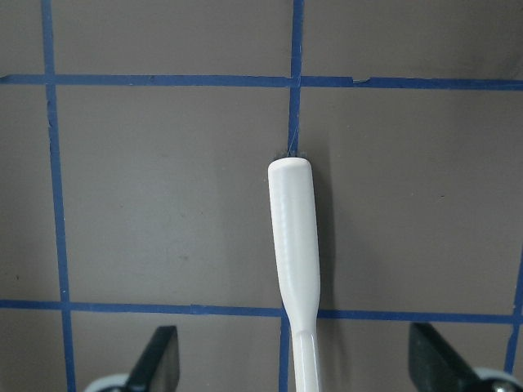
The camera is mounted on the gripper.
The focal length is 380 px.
Relative to the gripper, the white brush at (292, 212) is on the right.
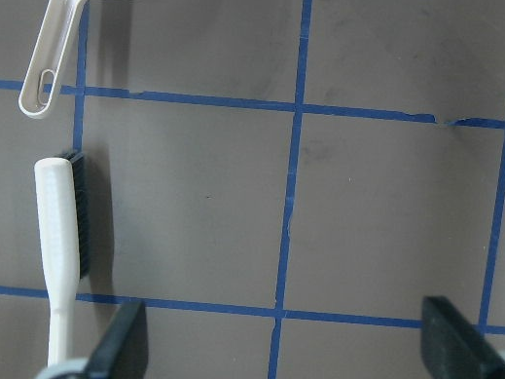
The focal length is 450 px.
Relative to the gripper, the dustpan handle is on the left.
